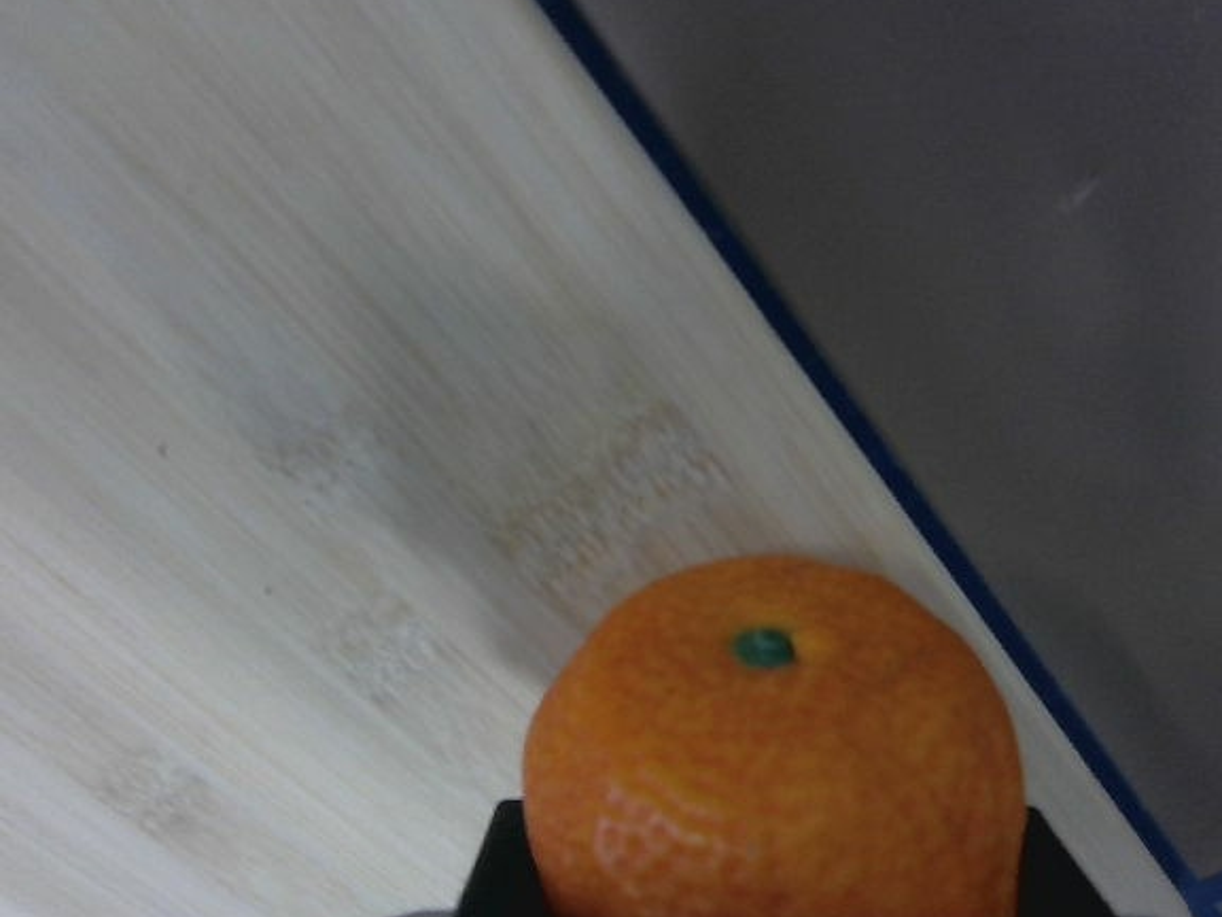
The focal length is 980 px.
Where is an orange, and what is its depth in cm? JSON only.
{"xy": [775, 809], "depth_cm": 11.6}
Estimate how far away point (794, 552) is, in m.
0.159
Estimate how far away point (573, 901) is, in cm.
12.3
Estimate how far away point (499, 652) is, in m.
0.168
